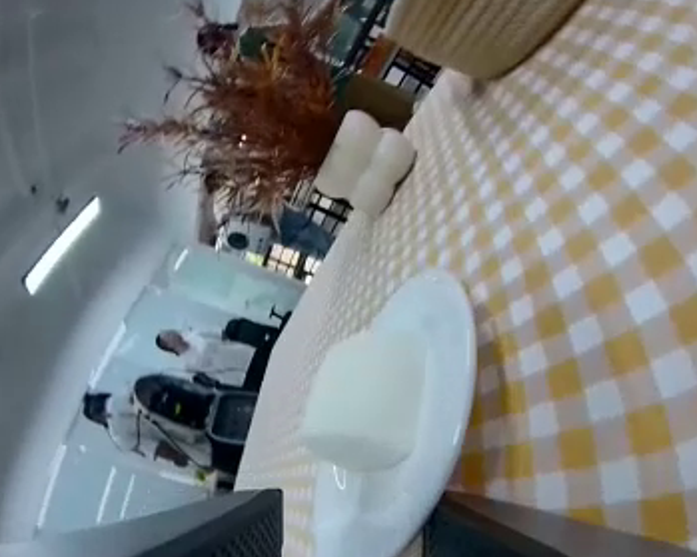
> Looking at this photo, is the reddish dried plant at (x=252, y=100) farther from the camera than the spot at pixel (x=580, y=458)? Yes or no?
yes
